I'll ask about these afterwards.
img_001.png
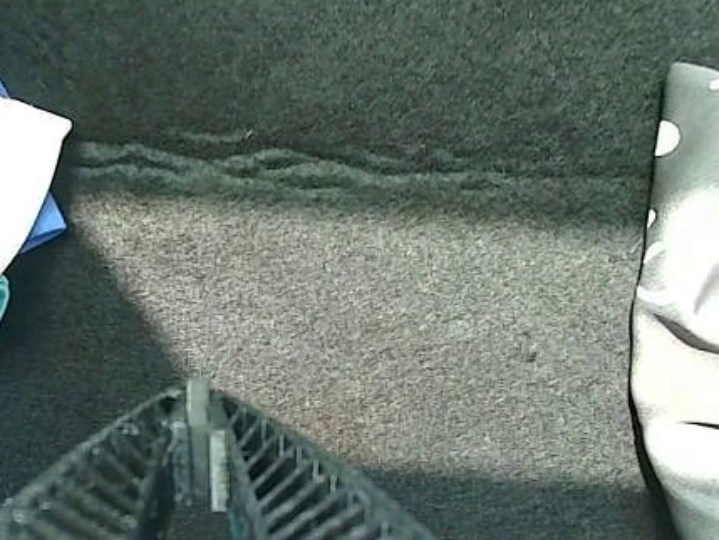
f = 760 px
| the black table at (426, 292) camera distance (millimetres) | 238 |
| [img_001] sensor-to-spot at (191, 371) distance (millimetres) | 235 |
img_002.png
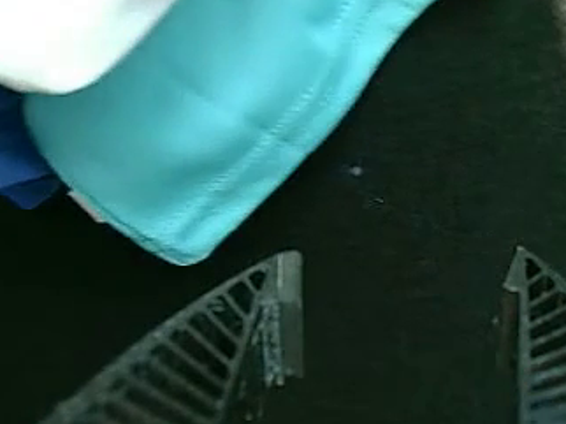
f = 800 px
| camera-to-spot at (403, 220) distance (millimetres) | 255 |
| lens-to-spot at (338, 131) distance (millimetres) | 248 |
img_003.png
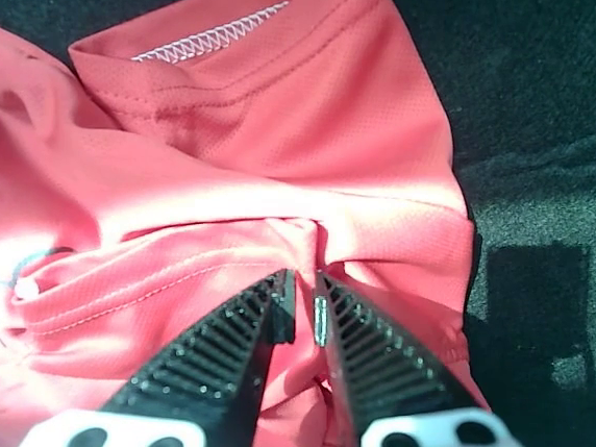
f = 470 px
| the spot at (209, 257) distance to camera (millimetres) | 155 |
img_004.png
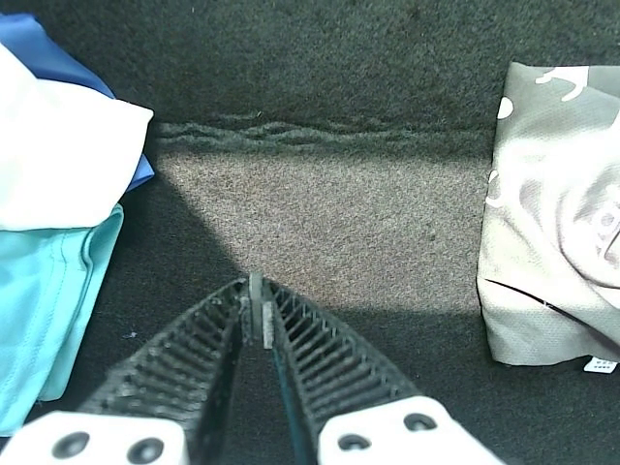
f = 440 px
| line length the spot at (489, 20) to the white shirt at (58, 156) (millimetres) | 209 |
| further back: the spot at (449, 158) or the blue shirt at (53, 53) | spot at (449, 158) |
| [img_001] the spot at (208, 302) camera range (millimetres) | 232 |
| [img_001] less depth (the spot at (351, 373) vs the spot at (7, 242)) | spot at (7, 242) |
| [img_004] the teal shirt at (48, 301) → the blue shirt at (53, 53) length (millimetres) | 120 |
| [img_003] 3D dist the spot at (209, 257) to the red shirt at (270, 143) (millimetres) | 42 |
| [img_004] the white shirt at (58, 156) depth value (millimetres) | 198 |
